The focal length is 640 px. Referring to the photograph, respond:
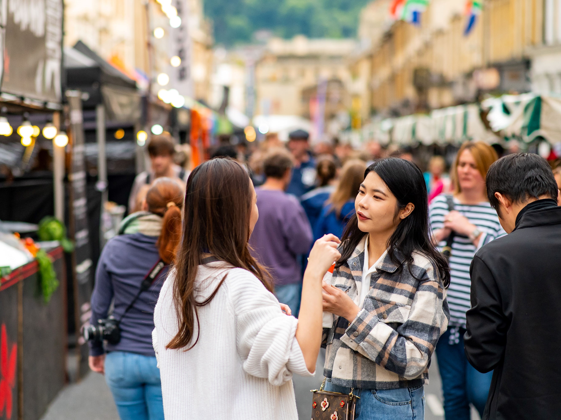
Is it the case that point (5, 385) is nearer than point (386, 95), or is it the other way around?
point (5, 385)

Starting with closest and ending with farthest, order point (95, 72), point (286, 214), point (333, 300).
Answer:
point (333, 300) → point (286, 214) → point (95, 72)

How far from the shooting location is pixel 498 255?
2511mm

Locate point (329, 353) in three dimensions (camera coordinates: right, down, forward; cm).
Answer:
(21, 61, 274)

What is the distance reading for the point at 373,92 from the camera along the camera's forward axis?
6434 centimetres

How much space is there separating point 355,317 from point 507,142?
11.0 metres

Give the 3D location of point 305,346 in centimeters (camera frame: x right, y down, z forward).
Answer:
(8, 44, 209)

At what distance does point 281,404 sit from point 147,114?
8.10m

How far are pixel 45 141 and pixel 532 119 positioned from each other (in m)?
7.70

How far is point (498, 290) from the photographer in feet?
8.23

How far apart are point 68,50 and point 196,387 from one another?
779 cm

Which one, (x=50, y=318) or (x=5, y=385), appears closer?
(x=5, y=385)

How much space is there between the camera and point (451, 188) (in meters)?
4.97

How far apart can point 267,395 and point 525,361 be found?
103cm

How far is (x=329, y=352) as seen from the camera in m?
2.76

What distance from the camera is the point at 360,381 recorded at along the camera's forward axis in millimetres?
2609

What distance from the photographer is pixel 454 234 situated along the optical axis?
4.11 m

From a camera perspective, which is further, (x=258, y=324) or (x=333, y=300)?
(x=333, y=300)

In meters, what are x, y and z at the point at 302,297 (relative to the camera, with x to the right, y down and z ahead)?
(0.07, 0.30, 2.18)

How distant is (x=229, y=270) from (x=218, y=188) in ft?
0.91

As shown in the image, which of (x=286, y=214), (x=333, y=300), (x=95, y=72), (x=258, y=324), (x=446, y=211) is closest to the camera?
(x=258, y=324)

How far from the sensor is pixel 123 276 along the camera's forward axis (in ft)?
11.8

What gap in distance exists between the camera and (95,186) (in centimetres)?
867
